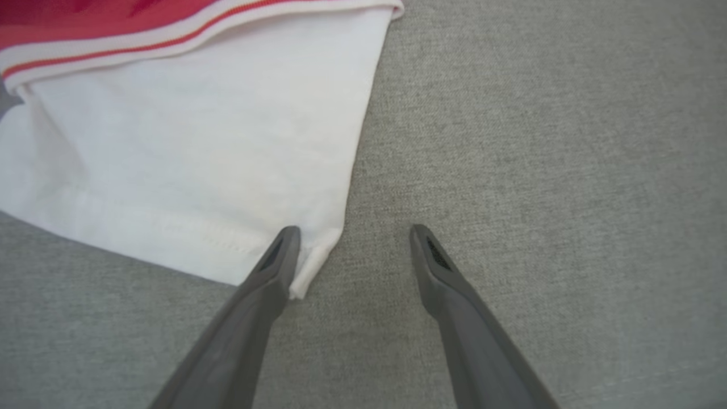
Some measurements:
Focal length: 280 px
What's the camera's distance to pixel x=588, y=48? roughly 11.1cm
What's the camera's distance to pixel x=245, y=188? roughly 9.8cm
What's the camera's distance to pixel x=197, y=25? roughly 11.0cm
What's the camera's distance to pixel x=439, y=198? roughly 9.8cm
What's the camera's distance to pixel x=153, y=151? roughly 9.9cm
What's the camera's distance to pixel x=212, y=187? roughly 9.8cm
